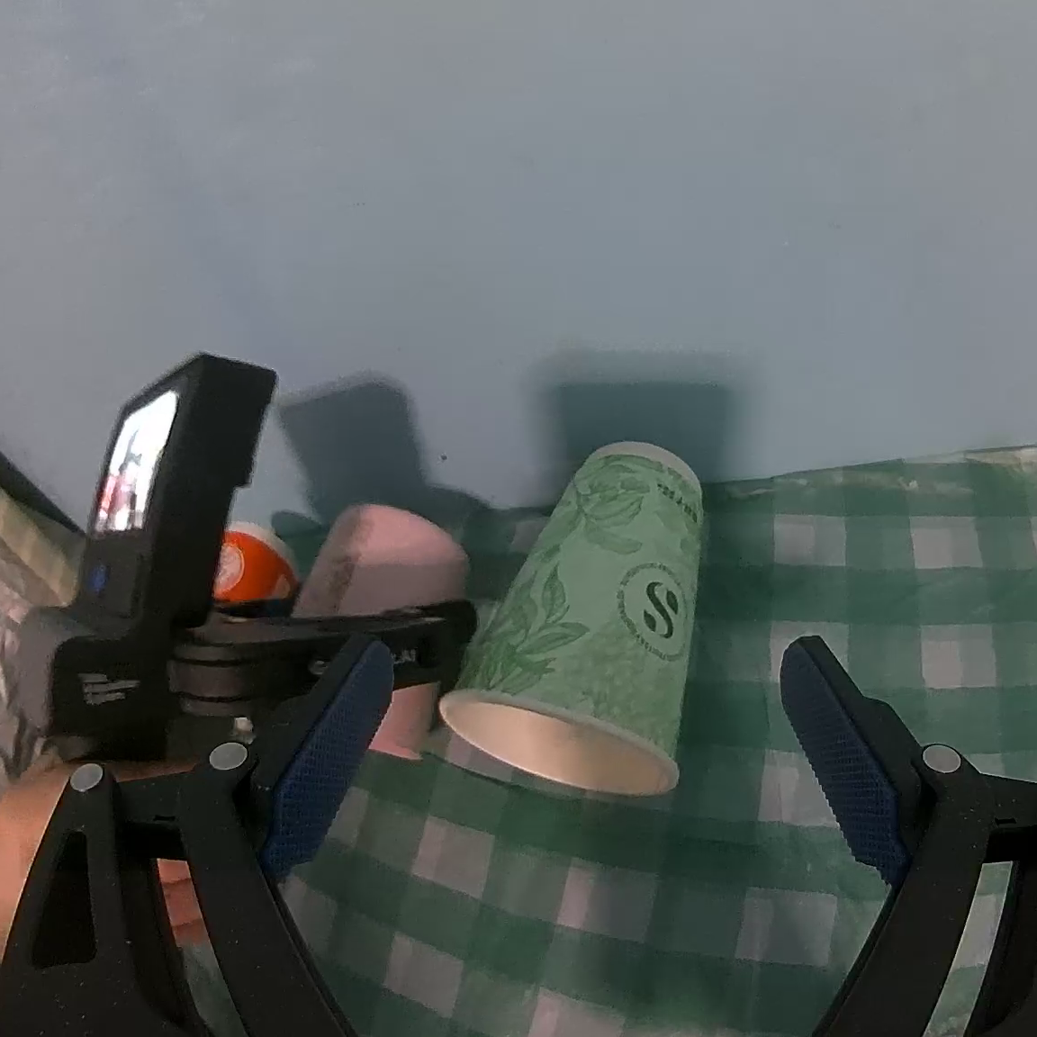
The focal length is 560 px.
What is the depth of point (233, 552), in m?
0.281
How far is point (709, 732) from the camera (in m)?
0.210
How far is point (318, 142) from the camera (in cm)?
16.0
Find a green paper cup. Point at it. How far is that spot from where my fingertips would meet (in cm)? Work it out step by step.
Where the fingertips would meet: at (592, 651), depth ≈ 12.9 cm
Green paper cup: at (572, 683), depth ≈ 15.7 cm
Ahead = object depth - fingertip depth = 15.7 - 12.9 = 2.8 cm
Right of the fingertips ≈ -0.6 cm
Down from the fingertips ≈ 1.8 cm
Straight-line distance = √(ahead² + right² + down²) = √(2.8² + (-0.6)² + 1.8²) = 3.4 cm
